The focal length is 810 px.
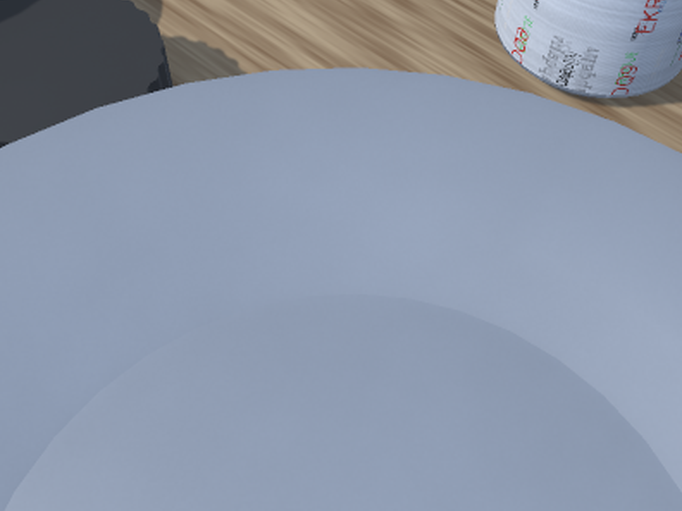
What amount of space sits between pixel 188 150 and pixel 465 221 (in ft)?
0.198

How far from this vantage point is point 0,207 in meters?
0.159

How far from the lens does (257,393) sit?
0.507 ft

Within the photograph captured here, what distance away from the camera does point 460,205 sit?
17.0 cm

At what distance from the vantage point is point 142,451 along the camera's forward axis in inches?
5.82

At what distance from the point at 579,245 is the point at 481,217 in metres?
0.021

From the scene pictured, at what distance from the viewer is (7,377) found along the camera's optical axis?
151mm

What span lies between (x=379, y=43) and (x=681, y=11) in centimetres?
7.7

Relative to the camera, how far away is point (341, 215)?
0.171m

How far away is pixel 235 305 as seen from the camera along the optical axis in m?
0.165

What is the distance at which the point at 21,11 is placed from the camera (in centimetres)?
19.6

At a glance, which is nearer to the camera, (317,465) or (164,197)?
(317,465)

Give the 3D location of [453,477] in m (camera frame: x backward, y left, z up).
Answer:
(-0.145, -0.020, -0.040)

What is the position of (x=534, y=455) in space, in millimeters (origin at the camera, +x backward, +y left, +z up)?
(-148, -36, -37)

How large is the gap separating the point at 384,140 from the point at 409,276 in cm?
3.0
